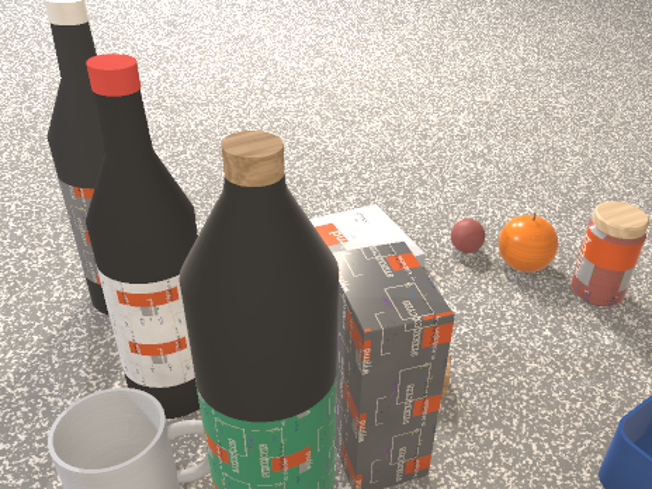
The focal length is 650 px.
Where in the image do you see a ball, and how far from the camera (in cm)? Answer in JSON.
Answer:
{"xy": [468, 235], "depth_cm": 76.7}

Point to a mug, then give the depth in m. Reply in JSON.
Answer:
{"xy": [132, 486], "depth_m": 0.447}

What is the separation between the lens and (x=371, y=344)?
0.42m

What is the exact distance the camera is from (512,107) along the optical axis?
3.881 ft

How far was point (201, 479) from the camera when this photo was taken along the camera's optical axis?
53.0 cm

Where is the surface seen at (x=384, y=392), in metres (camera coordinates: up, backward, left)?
(-0.104, -0.449, -0.041)

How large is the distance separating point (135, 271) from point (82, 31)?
0.693 feet

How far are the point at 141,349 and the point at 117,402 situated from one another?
53 millimetres

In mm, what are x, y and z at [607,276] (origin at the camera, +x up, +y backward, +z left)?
(-34, -678, -310)

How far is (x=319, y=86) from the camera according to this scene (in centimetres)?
123.3

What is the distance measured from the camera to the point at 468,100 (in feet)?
3.95

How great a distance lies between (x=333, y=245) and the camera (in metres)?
0.77

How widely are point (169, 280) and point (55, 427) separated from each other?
0.12 meters

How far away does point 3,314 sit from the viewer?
2.292ft

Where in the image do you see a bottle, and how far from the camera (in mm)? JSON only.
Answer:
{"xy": [264, 356], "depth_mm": 352}

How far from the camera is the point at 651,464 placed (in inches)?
18.12
